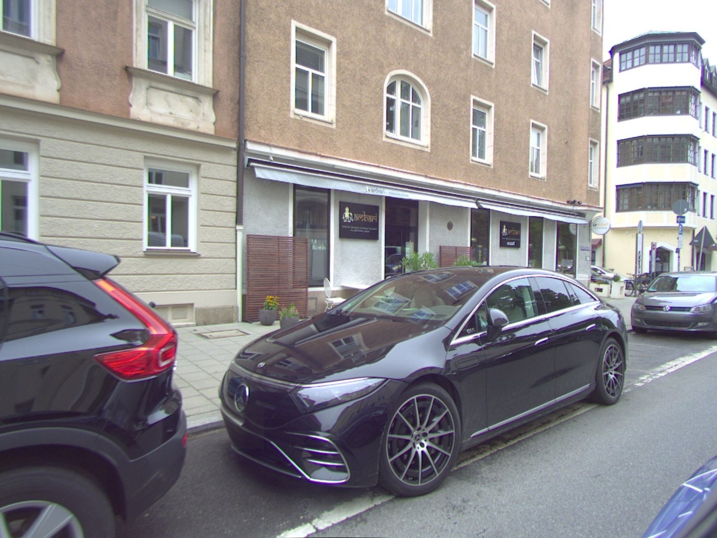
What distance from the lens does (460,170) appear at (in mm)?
14605

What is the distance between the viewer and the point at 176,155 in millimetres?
8627

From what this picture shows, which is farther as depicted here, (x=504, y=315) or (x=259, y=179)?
(x=259, y=179)

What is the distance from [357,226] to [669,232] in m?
29.7

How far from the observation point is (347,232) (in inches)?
454

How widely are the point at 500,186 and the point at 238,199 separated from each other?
403 inches

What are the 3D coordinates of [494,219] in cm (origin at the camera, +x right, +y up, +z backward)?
(481, 170, -1596)

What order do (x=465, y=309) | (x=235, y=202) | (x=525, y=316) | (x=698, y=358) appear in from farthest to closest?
1. (x=235, y=202)
2. (x=698, y=358)
3. (x=465, y=309)
4. (x=525, y=316)

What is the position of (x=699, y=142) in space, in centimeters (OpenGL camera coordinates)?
(2390, 852, -3219)

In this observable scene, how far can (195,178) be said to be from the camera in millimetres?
9105

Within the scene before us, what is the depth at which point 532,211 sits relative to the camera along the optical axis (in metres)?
16.9

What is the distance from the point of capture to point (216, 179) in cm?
919

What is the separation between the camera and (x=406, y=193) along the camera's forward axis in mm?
12502

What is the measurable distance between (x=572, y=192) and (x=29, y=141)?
19351 millimetres

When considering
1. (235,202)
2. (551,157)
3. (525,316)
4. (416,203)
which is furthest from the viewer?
(551,157)

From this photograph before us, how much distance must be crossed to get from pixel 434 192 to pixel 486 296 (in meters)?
9.88

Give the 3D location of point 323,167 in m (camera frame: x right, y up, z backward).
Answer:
(-0.88, 2.42, -11.02)

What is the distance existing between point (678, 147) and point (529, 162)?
21.3 meters

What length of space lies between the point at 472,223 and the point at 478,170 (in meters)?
1.76

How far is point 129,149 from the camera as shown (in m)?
8.10

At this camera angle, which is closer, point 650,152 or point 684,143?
point 684,143

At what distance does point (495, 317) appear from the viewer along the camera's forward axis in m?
4.74

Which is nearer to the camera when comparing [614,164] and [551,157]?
[551,157]
